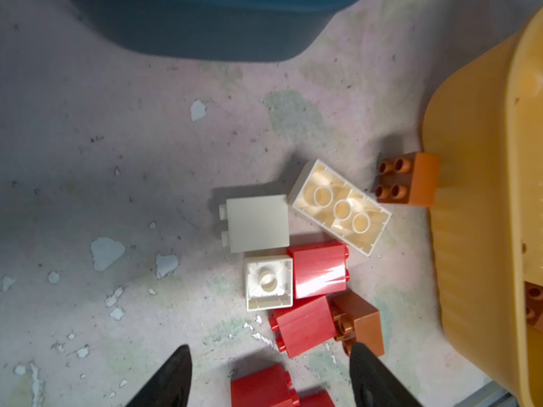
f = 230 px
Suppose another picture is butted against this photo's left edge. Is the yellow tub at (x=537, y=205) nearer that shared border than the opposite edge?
No
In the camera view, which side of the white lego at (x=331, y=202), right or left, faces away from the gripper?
Right
